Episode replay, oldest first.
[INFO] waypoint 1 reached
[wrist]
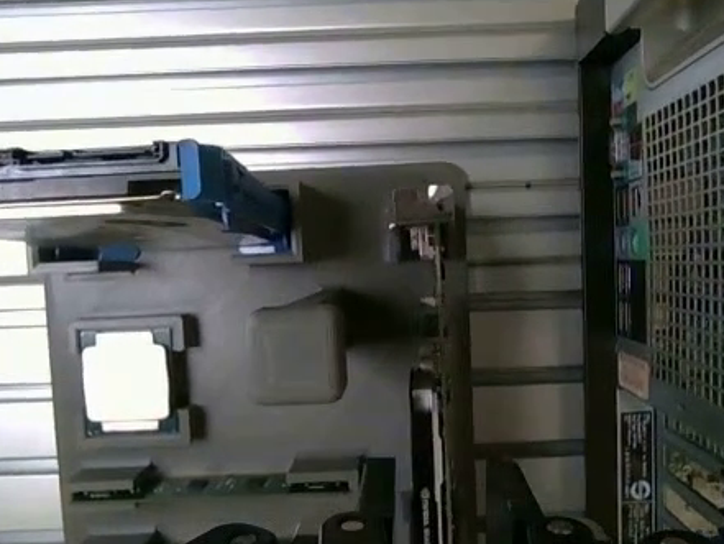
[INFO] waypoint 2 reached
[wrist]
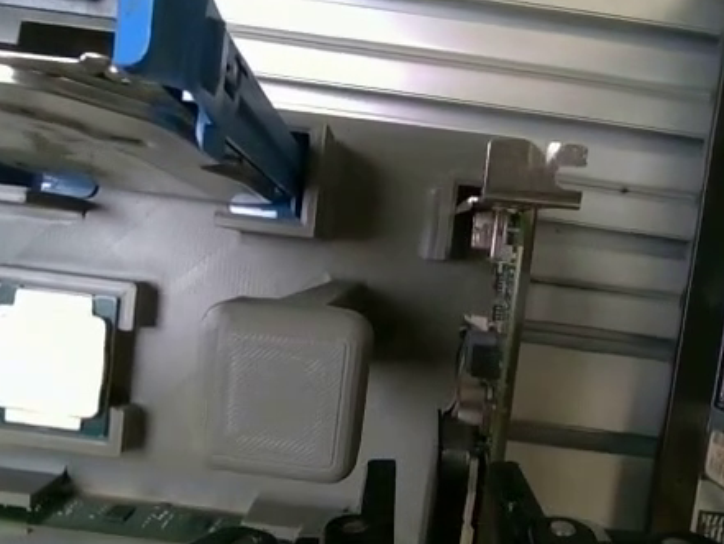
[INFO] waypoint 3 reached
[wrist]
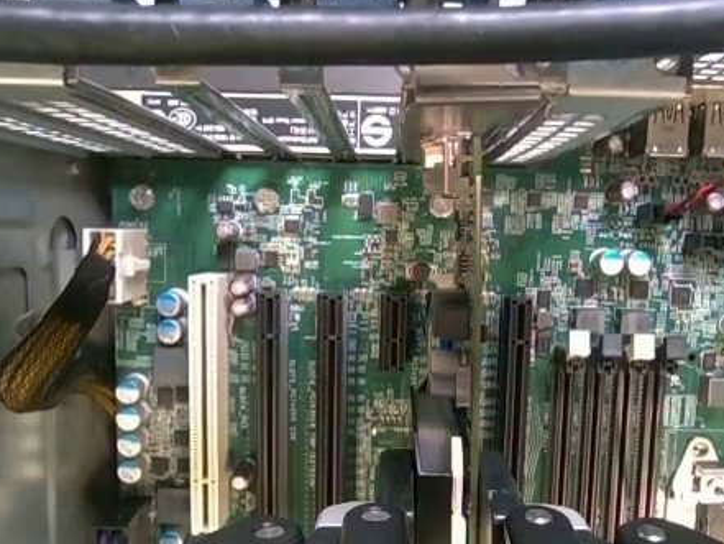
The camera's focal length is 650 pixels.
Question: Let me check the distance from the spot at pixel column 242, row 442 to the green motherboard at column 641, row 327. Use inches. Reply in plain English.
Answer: The distance separating the spot at pixel column 242, row 442 and the green motherboard at column 641, row 327 is roughly 5.5 in.

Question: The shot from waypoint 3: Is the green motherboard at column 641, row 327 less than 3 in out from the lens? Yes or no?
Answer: No.

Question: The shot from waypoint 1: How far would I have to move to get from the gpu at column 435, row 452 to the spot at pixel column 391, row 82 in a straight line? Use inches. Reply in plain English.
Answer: Measured in 3D, the distance from the gpu at column 435, row 452 to the spot at pixel column 391, row 82 is 7.5 in.

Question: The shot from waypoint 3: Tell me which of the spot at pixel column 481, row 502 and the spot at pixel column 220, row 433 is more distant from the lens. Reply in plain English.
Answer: Of the two, the spot at pixel column 481, row 502 and the spot at pixel column 220, row 433, the farther is the spot at pixel column 220, row 433.

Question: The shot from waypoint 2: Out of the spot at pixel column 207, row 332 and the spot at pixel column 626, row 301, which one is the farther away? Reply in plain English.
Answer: Comparing how far the spot at pixel column 207, row 332 and the spot at pixel column 626, row 301 are from the camera, the farther is the spot at pixel column 626, row 301.

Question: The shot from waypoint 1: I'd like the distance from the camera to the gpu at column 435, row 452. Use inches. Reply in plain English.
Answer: The camera sees the gpu at column 435, row 452 at a depth of 10.1 in.

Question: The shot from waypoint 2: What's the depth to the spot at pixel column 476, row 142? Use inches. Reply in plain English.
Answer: From where the picture was taken, the spot at pixel column 476, row 142 is about 9.7 in away.

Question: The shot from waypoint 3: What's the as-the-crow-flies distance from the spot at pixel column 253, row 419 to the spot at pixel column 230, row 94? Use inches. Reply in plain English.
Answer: In the real scene, the spot at pixel column 253, row 419 and the spot at pixel column 230, row 94 are separated by 5.1 in, point to point.

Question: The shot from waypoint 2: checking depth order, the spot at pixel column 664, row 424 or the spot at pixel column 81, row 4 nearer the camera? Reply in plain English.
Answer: When the spot at pixel column 664, row 424 and the spot at pixel column 81, row 4 are compared by distance to the camera, the closer is the spot at pixel column 81, row 4.

